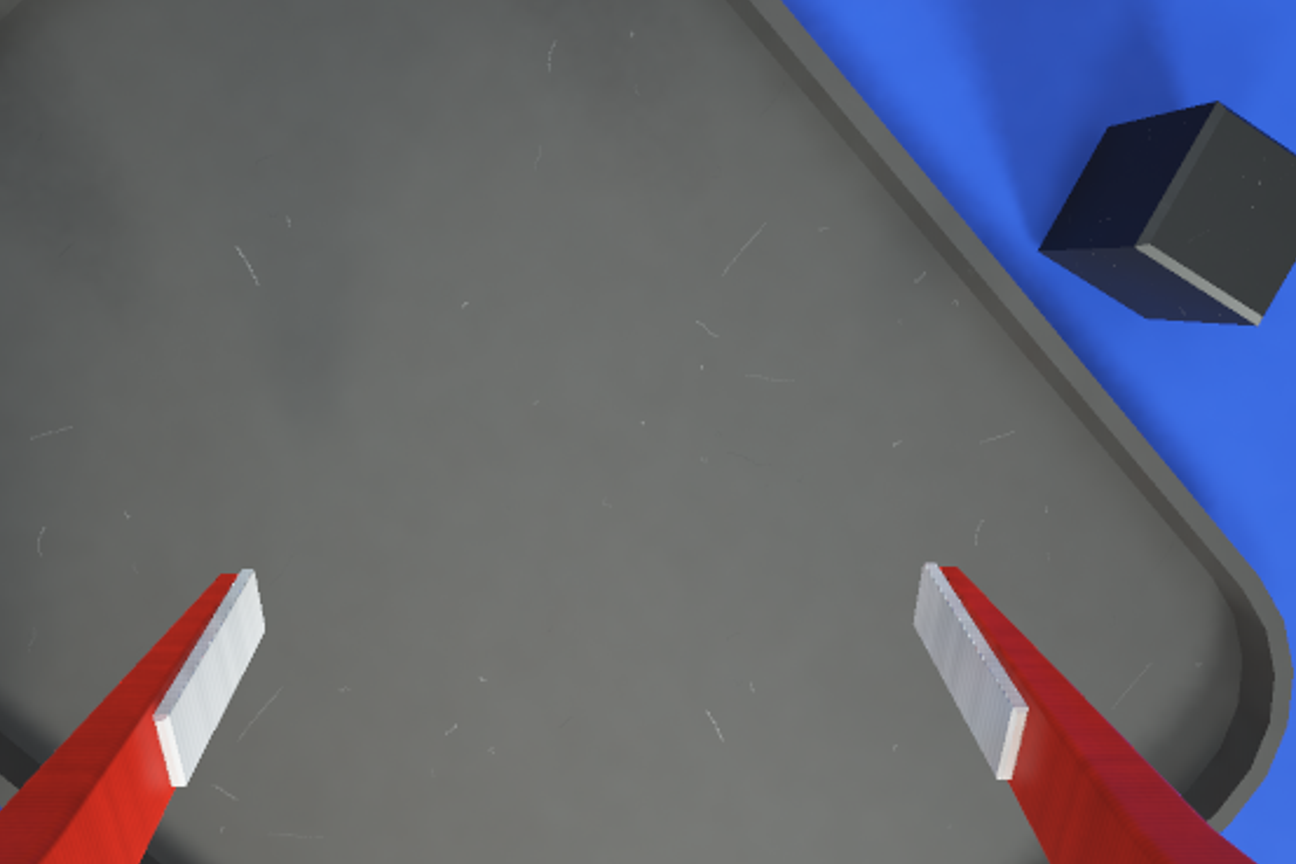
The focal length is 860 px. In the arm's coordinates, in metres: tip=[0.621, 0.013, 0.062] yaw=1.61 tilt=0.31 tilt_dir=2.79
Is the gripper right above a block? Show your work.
Block: at (1189, 216)
Going straight down, the gripper lands at: (566, 530)
Offset right in the image ≈ 0.104 m
Offset up in the image ≈ 0.057 m
Image right, in the arm's axes = (cos(yaw), sin(yaw)) = (cos(1.61), sin(1.61)) = (-0.039, 0.999)
Image up, in the arm's axes = (-sin(yaw), cos(yaw)) = (-0.999, -0.039)
Move = offset right × image right + offset up × image up = 0.104 × (-0.039, 0.999) + 0.057 × (-0.999, -0.039) = (-0.061, 0.102) m
New position = tip + move = (0.621, 0.013) + (-0.061, 0.102) = (0.560, 0.115) m
Length of the move = √((-0.061)² + 0.102²) = 0.119 m
Lined up (within 0.02 m)? 0.119 ≥ 0.02, so no
